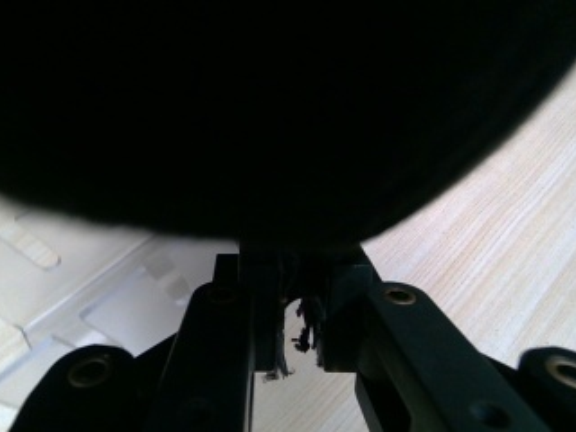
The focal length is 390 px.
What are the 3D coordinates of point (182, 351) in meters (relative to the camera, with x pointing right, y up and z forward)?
(-0.016, -0.021, 0.060)

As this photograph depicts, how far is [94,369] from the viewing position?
0.059 m

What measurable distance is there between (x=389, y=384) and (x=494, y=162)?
246 mm

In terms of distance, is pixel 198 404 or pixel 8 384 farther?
pixel 8 384

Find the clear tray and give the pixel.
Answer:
(36,278)

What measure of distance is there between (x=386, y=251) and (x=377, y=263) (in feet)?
0.036

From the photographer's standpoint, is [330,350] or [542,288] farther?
[542,288]

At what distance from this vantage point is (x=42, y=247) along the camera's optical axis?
19.3 centimetres

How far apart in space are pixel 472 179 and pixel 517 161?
3.7cm

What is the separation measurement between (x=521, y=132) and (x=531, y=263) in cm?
11.1

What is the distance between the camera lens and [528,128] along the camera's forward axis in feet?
0.975

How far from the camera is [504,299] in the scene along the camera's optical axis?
22.1 centimetres

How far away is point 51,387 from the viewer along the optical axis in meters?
0.053

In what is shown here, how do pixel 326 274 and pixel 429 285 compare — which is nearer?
pixel 326 274

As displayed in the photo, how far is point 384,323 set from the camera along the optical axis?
0.226 feet

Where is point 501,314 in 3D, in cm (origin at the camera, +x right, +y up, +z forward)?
(11.3, -5.2, 21.7)

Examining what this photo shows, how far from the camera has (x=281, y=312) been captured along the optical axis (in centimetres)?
8.4

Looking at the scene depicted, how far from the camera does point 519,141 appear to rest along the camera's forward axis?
0.290 m
